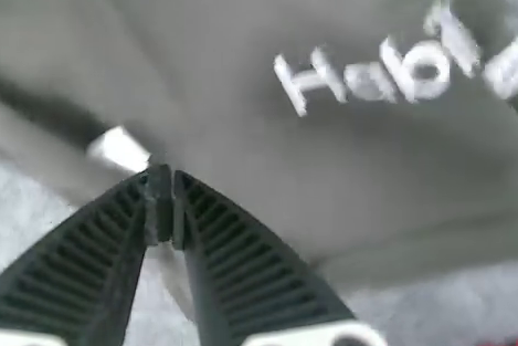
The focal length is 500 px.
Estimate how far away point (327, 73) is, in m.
0.17
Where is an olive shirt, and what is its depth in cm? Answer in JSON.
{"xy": [172, 45], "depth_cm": 16.9}
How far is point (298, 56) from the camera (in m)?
0.17
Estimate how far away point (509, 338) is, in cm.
22.5
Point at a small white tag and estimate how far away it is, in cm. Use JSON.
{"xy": [122, 149], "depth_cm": 16.9}
